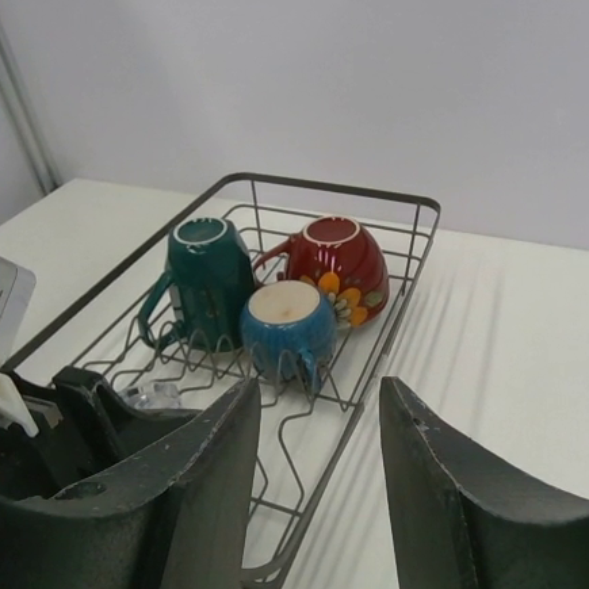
<question>Teleop here, how wide is the dark-blue cup at (x=287, y=321) so I can set the jaws, in inches? Leave out the unit.</question>
<answer>3.3</answer>
<question>The teal mug at (x=210, y=283) — how long is it, in inches? Leave out the unit.</question>
<answer>4.6</answer>
<question>Range to the red patterned cup at (x=336, y=256), in inches? Leave out the unit.</question>
<answer>19.5</answer>
<question>how wide the teal mug at (x=210, y=283) is, in inches? Leave out the unit.</question>
<answer>3.0</answer>
<question>What distance is there between the dish rack at (x=309, y=427) and the red patterned cup at (x=336, y=256), in inches? Leave out the unit.</question>
<answer>6.2</answer>
